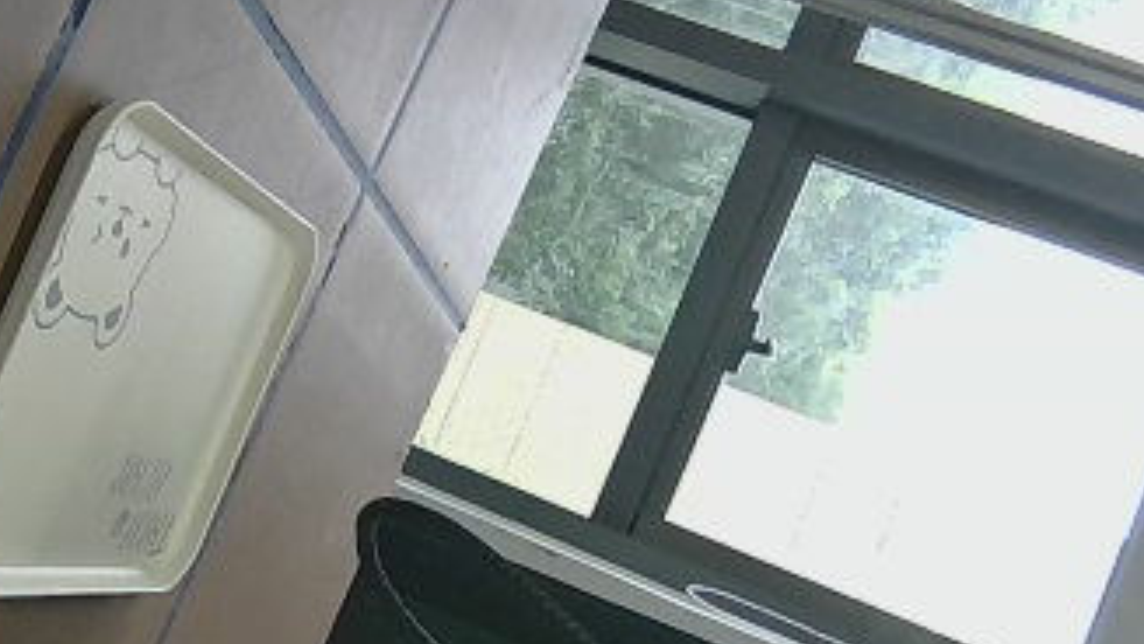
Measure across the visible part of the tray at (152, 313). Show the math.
Real span ~ 22.2 cm
Opposite edges: (30, 594), (217, 156)
Span in pixels = sqrt((217 - 30)**2 + (594 - 156)**2) = 476 px
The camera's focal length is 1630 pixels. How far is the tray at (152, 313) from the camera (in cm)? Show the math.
Distance from the camera = focal length * real span / span in pixels = 1630 * 22.2 / 476 = 76.0 cm
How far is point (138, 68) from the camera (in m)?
0.672
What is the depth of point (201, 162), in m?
0.751
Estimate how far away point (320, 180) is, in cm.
91.9
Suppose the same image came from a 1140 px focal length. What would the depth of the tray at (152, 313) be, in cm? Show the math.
Distance from the camera = focal length * real span / span in pixels = 1140 * 22.2 / 476 = 53.2 cm
